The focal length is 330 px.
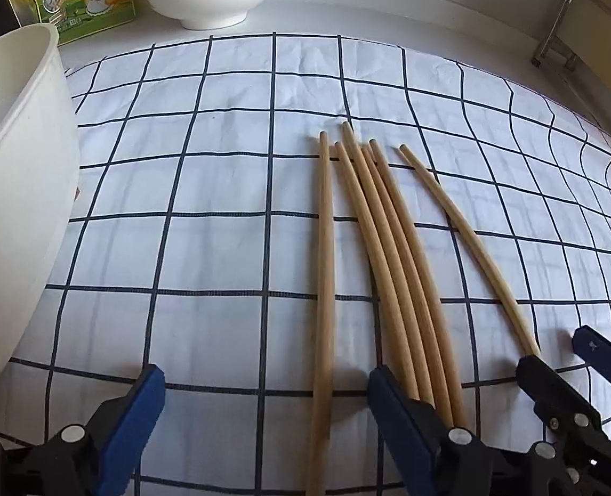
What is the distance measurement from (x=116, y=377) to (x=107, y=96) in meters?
0.194

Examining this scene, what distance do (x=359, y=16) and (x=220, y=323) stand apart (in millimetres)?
354

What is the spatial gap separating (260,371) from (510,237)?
15.3cm

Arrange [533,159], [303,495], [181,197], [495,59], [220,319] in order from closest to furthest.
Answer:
[303,495], [220,319], [181,197], [533,159], [495,59]

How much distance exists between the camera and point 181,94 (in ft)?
0.609

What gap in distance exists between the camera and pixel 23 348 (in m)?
0.103

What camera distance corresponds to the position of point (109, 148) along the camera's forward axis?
163mm

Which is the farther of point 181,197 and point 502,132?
point 502,132

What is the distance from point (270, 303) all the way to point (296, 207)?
0.048m

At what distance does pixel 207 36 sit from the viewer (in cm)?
20.2

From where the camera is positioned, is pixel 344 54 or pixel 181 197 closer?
pixel 181 197

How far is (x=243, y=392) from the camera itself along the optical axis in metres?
0.109

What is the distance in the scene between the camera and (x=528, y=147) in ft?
0.683

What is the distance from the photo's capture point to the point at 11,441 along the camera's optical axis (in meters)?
0.080

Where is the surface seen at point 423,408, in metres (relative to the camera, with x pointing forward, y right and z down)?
(0.084, 0.036, 0.046)

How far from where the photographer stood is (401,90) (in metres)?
0.207

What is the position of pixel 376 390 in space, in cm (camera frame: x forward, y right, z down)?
(10.5, 2.6, 4.9)

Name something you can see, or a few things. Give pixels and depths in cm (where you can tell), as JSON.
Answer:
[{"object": "metal rack", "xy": [609, 87]}, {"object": "checked cloth", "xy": [214, 226], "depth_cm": 14.2}]
